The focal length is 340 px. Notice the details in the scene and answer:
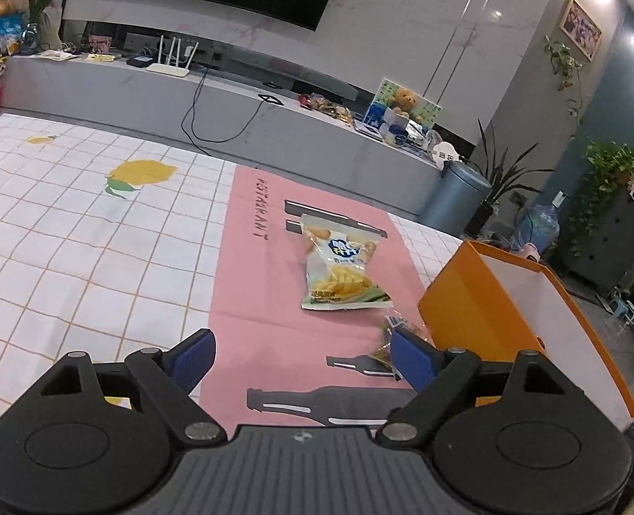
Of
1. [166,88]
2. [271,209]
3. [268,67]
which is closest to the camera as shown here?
[271,209]

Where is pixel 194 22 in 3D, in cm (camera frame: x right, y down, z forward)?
(-56.6, -111.8, 123.8)

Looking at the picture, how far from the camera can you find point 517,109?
5.395 ft

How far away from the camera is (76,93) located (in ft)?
3.686

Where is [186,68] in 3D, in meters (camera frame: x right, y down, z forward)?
(-0.600, -0.885, 1.308)

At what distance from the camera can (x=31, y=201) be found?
28.2 cm

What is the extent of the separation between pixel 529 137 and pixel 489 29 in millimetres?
750

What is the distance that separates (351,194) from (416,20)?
0.983 metres

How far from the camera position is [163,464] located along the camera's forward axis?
0.159 ft

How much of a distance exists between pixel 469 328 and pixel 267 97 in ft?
4.400

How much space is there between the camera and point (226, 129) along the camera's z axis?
1.373m

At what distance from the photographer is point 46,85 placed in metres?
1.052

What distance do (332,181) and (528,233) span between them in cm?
148.4

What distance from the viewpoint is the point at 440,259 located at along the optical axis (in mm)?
550

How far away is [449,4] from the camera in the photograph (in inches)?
49.61

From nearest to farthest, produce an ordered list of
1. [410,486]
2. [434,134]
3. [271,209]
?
[410,486] < [271,209] < [434,134]

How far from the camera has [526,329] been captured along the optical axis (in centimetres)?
26.2

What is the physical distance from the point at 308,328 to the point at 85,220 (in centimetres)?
26.7

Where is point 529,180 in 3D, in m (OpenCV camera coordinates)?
(1.469, -0.524, 1.947)

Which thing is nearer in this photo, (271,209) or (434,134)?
(271,209)

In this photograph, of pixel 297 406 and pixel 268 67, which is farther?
pixel 268 67

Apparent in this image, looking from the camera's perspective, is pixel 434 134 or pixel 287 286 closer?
pixel 287 286

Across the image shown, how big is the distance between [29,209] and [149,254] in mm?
166
